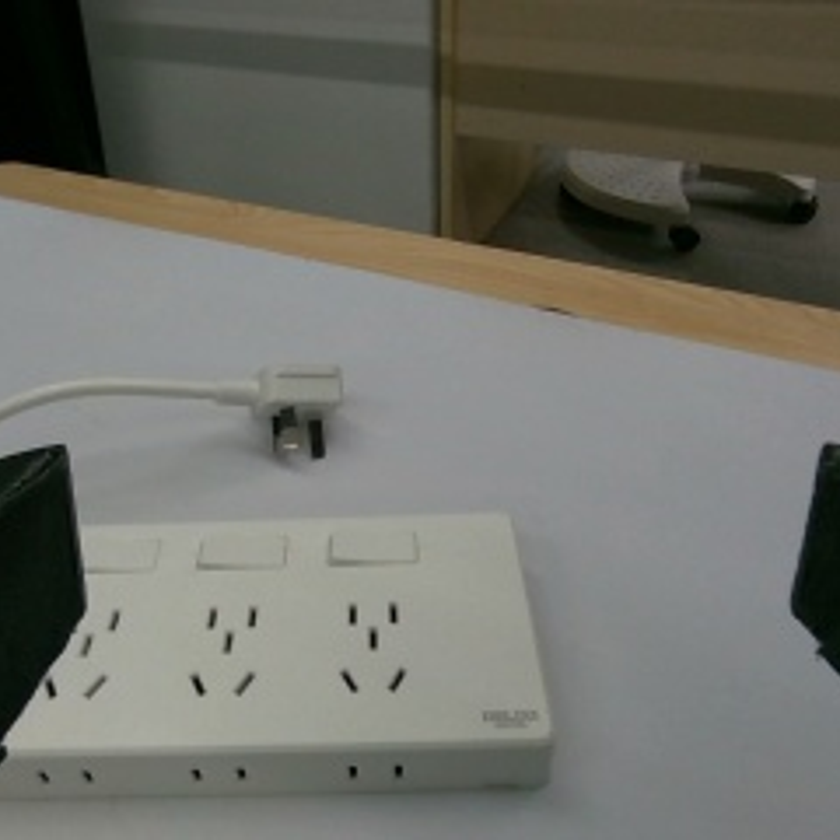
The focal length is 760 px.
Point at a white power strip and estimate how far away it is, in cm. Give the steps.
Position in the image: (302, 656)
Edges: (262, 521), (270, 791)
Apparent size = sqrt((270 - 262)^2 + (791 - 521)^2) = 270 px
Real size: about 8.8 cm
Distance = focal length * real size / apparent size = 760 * 8.8 / 270 = 24.8 cm
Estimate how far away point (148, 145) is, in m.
1.749
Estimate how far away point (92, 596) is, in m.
0.246
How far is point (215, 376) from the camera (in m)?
0.382
